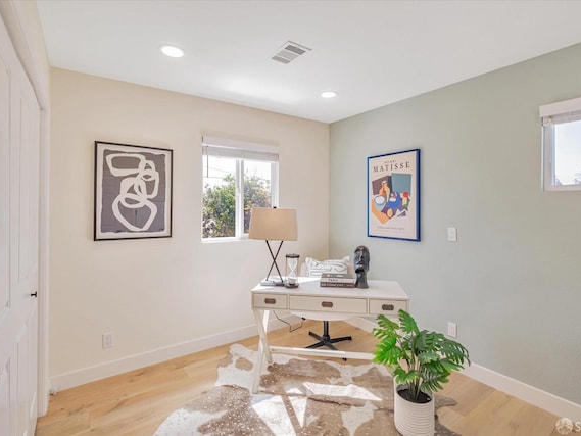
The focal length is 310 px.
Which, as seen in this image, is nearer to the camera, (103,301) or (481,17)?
(481,17)

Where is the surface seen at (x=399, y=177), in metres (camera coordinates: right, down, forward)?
(1.08, -0.40, 3.04)

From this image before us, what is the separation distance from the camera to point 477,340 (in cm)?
245

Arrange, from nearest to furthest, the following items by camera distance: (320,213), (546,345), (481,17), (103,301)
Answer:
(481,17), (546,345), (103,301), (320,213)

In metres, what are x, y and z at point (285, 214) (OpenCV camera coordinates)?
(-0.04, -0.02, 2.39)

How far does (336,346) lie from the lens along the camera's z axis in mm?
3070

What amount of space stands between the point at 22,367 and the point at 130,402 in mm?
918

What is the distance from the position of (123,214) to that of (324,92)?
6.68ft

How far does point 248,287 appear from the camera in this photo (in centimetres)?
333

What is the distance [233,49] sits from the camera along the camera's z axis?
6.88 feet

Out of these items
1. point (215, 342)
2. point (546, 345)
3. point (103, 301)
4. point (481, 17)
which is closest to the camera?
point (481, 17)

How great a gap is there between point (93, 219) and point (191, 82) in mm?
1352

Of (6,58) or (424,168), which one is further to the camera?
(424,168)

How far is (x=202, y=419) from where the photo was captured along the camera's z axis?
199 centimetres

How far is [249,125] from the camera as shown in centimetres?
329

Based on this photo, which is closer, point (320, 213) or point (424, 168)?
point (424, 168)

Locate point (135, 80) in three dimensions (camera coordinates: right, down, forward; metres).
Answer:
(-1.26, -1.13, 2.59)

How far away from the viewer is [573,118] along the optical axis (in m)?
1.96

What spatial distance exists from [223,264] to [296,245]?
911 mm

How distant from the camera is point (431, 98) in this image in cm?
277

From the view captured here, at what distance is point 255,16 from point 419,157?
1.88 metres

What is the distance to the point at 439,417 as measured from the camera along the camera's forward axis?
6.59 ft

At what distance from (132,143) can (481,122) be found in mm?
2830
